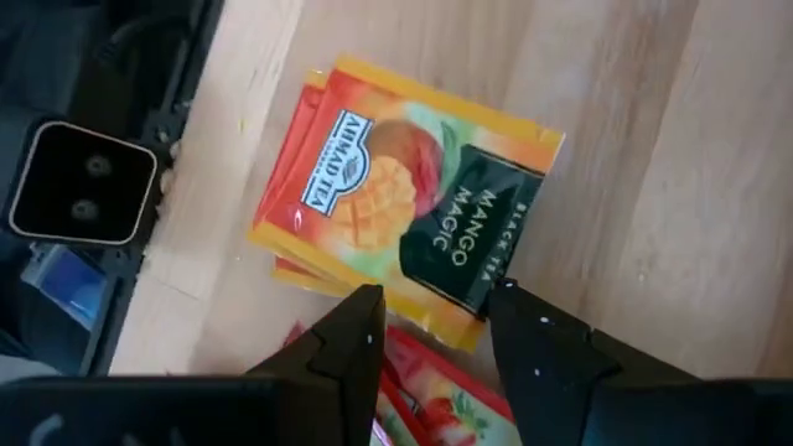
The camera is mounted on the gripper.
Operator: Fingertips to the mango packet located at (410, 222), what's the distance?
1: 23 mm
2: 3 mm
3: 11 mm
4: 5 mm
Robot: 1
